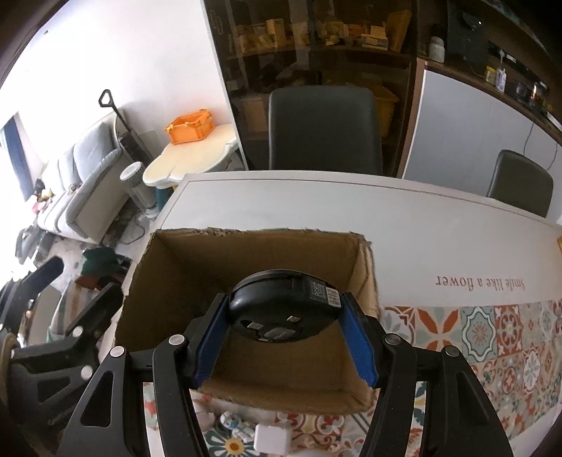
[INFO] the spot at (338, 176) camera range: 18.2 in
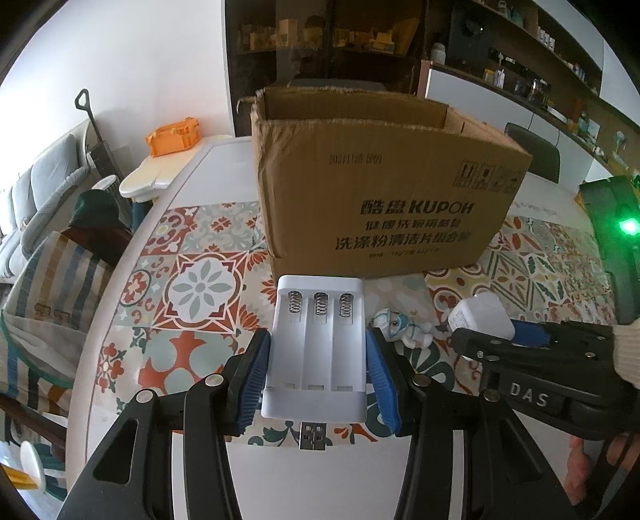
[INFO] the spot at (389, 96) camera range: 8.6 in
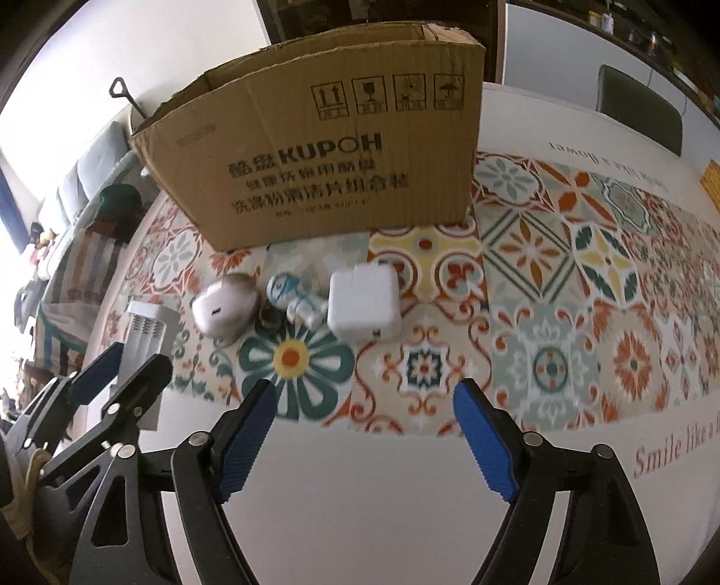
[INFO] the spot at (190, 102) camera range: 4.0 in
